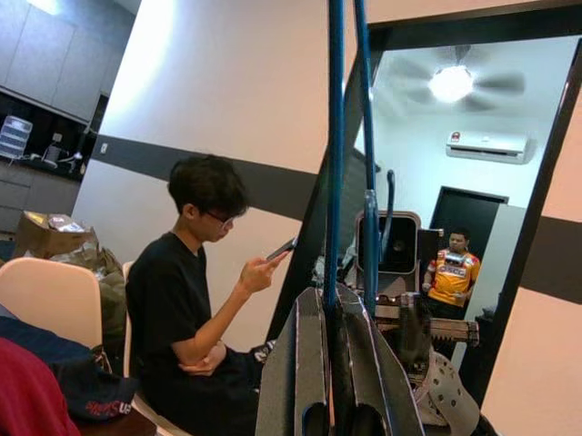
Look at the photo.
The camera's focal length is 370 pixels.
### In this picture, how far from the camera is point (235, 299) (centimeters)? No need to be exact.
approximately 97 centimeters

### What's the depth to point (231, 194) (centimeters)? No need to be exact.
approximately 99 centimeters

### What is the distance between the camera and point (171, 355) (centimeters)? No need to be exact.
approximately 103 centimeters

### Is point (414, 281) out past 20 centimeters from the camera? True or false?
true

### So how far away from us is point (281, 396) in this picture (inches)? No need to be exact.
approximately 3 inches

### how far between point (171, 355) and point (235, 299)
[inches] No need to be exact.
approximately 10 inches

